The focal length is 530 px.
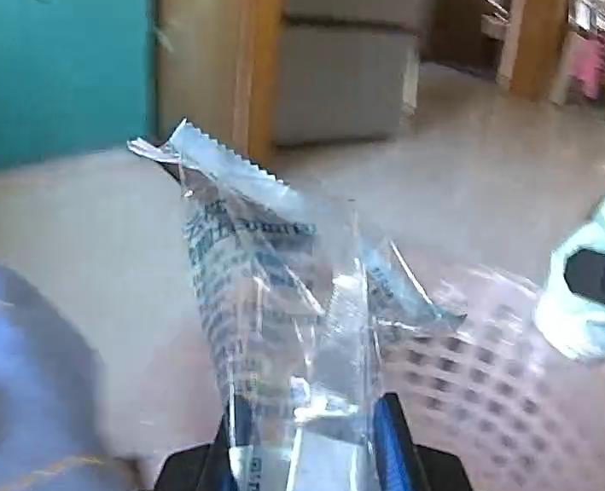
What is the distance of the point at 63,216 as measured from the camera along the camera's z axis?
1.345 m

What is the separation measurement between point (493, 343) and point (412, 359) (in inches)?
2.36

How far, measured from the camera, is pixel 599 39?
3.376 m

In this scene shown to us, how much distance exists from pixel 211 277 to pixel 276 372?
0.031 metres

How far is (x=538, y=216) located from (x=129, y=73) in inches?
57.96

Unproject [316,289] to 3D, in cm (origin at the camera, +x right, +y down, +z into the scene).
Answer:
(0.3, 1.0, 12.4)

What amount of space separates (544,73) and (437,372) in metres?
4.068

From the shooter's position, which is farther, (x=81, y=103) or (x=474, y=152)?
(x=474, y=152)

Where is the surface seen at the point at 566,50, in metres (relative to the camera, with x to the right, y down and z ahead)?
(2.050, -1.563, 3.553)

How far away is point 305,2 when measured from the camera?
1674 millimetres

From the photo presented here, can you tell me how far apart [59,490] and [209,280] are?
16.4 cm

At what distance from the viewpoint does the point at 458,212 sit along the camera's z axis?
165.0cm

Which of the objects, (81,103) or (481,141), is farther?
(481,141)

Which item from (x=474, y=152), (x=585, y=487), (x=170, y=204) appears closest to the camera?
(x=585, y=487)

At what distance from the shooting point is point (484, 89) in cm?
375.4

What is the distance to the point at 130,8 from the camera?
149.9cm

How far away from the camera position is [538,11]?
138.67 inches

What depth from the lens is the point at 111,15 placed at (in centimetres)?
147.5

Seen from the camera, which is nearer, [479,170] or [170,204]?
[170,204]

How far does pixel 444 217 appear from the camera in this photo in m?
1.594

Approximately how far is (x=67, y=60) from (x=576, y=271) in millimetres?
1639

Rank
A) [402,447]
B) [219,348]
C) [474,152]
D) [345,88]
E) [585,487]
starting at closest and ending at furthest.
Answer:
[402,447] → [219,348] → [585,487] → [345,88] → [474,152]

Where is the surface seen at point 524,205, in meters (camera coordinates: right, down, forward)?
(0.801, -0.152, 1.783)
